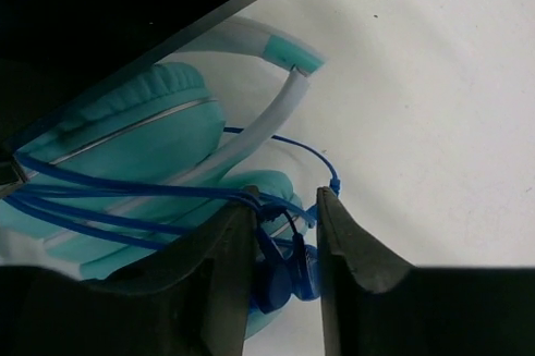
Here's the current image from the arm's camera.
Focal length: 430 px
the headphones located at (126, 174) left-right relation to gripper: left
